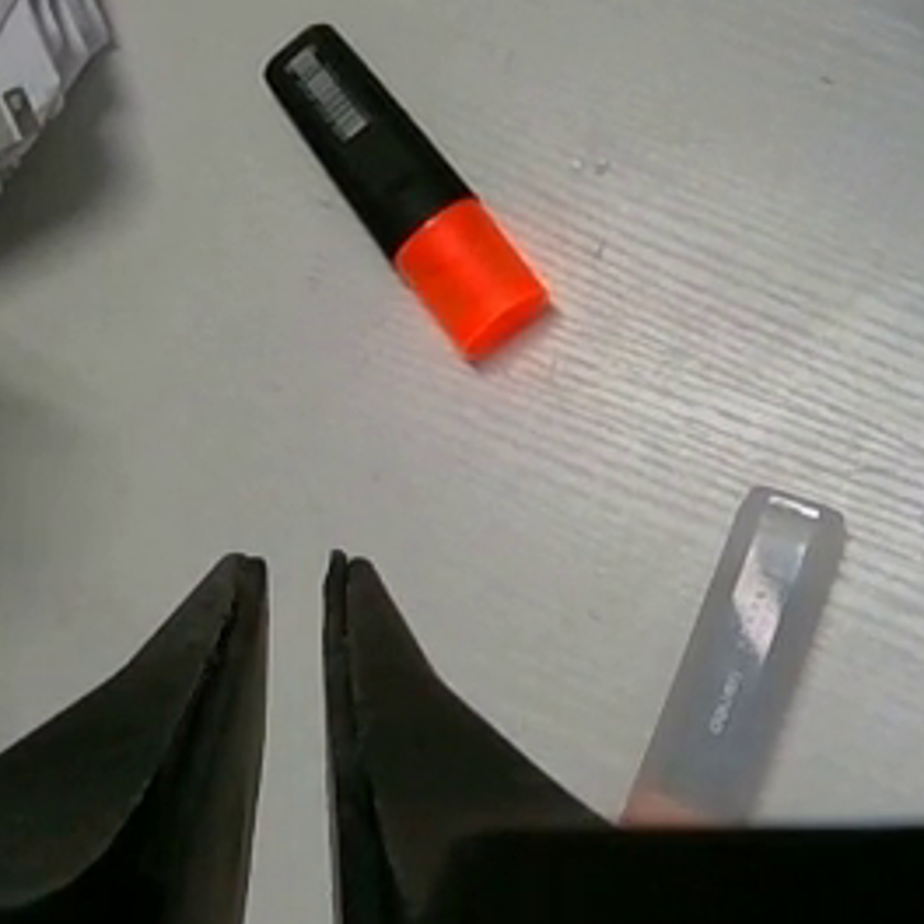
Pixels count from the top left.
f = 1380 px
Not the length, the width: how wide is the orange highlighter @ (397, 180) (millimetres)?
25
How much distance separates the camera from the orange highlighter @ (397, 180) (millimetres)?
350
